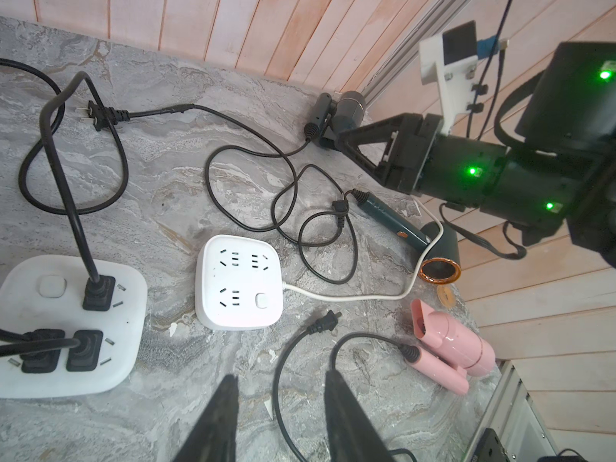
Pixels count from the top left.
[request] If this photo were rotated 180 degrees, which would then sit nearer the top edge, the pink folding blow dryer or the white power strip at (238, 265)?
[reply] The pink folding blow dryer.
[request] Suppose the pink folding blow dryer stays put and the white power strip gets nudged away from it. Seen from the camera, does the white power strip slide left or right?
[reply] Left.
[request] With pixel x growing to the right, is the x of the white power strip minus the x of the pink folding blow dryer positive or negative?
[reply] Negative.
